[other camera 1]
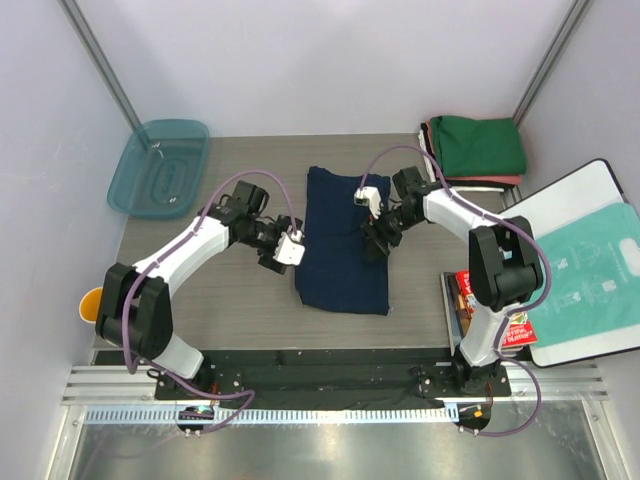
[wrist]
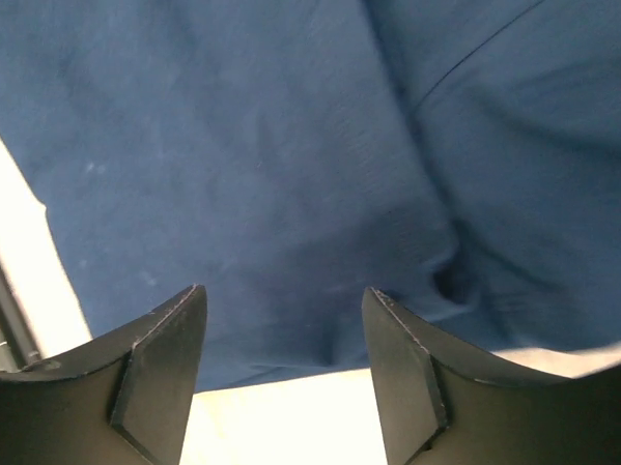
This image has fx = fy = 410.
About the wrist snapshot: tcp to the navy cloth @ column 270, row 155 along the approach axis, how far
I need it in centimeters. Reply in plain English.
Something like 6.1 cm.
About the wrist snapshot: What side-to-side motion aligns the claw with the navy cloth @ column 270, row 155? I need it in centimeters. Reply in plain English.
Looks like 0.6 cm to the left.
